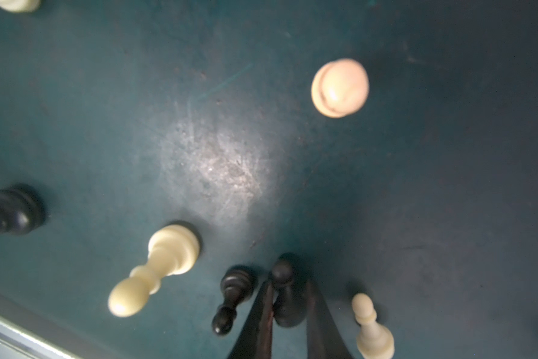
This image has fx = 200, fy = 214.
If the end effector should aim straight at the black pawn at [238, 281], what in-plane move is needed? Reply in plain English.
For the TCP to aim directly at the black pawn at [238, 281], the required in-plane correction is 0.8 in to the left and 0.3 in up.
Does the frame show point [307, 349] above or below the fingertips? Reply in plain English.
In the frame, point [307, 349] is below the fingertips.
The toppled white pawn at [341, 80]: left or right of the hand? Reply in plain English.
With the gripper as reference, the toppled white pawn at [341, 80] sits to the right.
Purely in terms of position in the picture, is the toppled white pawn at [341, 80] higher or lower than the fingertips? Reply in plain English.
In the picture, the toppled white pawn at [341, 80] appears higher than the fingertips.
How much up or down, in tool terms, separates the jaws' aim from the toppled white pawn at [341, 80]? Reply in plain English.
In the tool frame, the up-or-down offset from the tool line to the toppled white pawn at [341, 80] is 3.4 in up.
